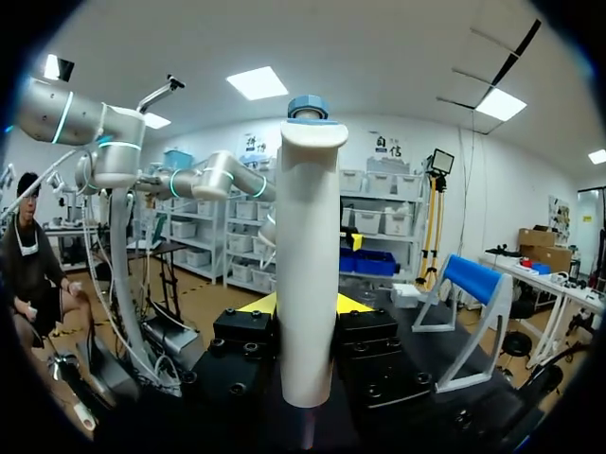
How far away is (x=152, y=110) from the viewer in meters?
2.22

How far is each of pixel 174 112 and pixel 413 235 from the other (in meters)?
4.13

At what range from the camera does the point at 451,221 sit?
2.20 meters

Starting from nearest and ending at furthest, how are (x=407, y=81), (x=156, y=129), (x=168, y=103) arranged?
(x=407, y=81), (x=168, y=103), (x=156, y=129)

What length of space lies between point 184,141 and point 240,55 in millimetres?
2842

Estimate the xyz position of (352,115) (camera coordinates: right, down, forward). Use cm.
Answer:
(66.3, -152.9, 256.2)

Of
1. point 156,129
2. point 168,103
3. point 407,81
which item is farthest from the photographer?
point 156,129

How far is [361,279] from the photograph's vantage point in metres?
2.34

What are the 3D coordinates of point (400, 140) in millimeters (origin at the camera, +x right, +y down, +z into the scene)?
(1286, -1117, 2390)

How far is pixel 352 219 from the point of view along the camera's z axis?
6.870 feet

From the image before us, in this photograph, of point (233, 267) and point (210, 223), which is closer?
point (233, 267)

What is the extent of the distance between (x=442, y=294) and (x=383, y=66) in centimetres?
290.8

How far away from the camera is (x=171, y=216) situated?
311.2 centimetres

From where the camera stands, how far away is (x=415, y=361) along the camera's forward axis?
0.36 m

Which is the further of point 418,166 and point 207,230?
point 207,230

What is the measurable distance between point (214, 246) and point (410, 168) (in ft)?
9.40

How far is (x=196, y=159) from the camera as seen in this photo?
10.908 ft

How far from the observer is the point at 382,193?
2.00 m

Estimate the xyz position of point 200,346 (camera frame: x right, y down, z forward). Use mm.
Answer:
(-668, 787, 937)

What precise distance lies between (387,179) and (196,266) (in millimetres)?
2945

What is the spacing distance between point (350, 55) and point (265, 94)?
123.9 centimetres

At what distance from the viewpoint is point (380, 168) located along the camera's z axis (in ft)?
8.06

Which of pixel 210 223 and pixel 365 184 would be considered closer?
pixel 365 184
